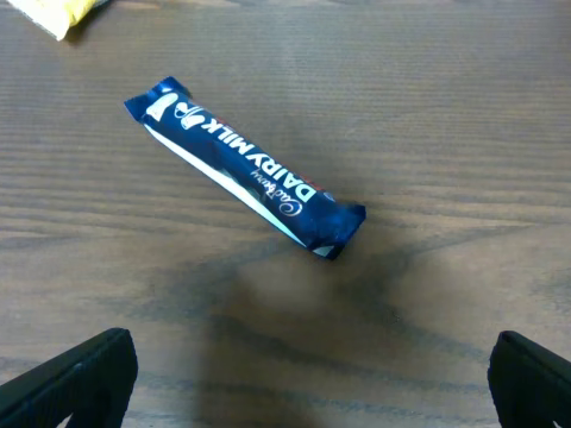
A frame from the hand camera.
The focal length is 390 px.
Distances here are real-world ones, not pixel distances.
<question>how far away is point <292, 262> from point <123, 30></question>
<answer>Approx. 21.0cm.</answer>
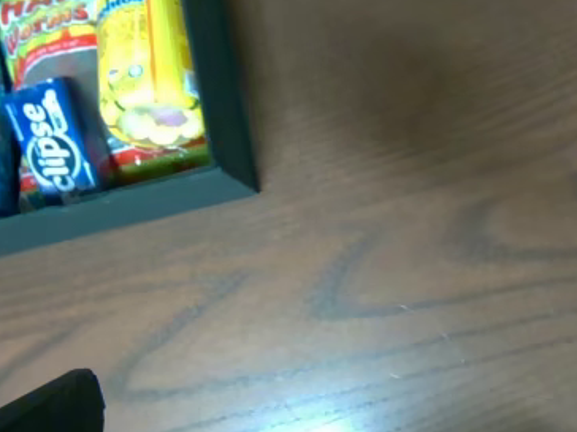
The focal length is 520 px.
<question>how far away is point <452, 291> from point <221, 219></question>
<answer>Approx. 15.0cm.</answer>
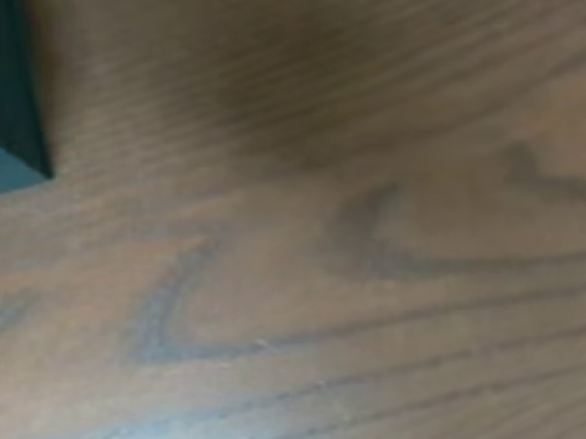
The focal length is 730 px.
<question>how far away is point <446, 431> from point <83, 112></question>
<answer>Approx. 20.4cm.</answer>
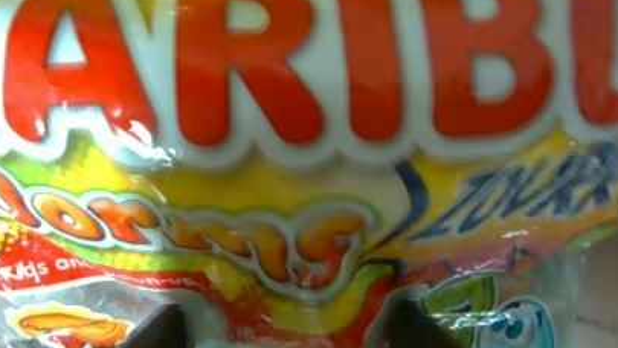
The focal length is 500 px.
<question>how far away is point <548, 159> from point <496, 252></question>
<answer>Approx. 2.0cm.</answer>
